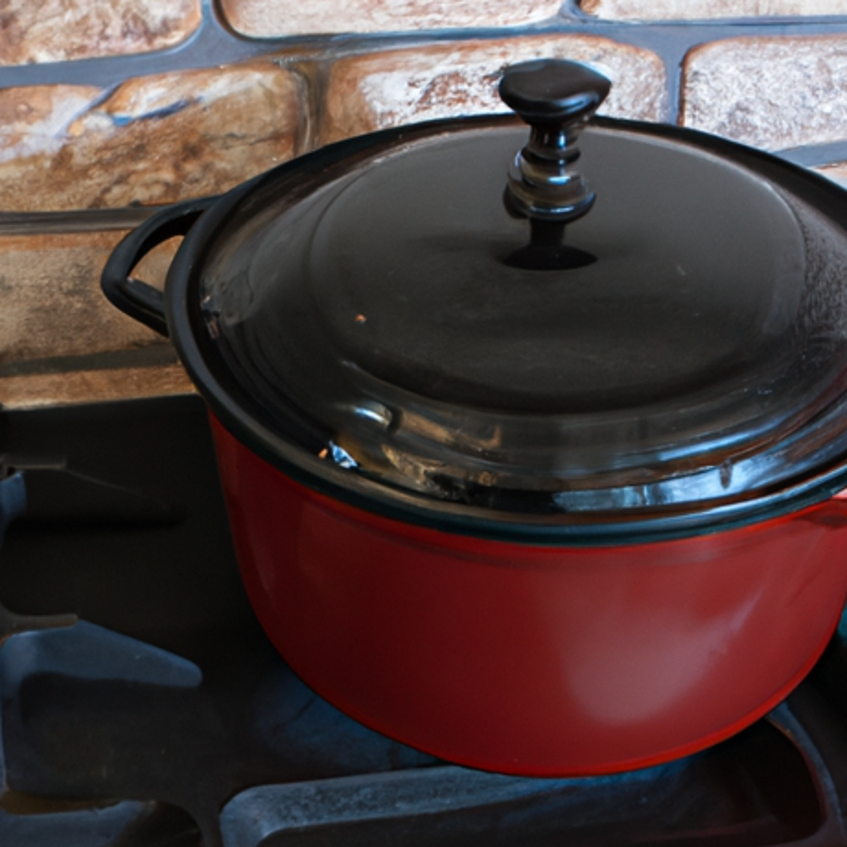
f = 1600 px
Prompt: In person, which is bigger, the stone block at (474, 81) or the lid knob? Tell me briefly.
Response: Probably the stone block.

Prompt: distance camera the stone block at (474, 81)
Tell me briefly.
Response: Maybe 72.0 centimetres.

Prompt: Let me check the distance from the stone block at (474, 81) to the pot handle at (140, 247). Answer in a sentence.
Response: It comes to 19.5 centimetres.

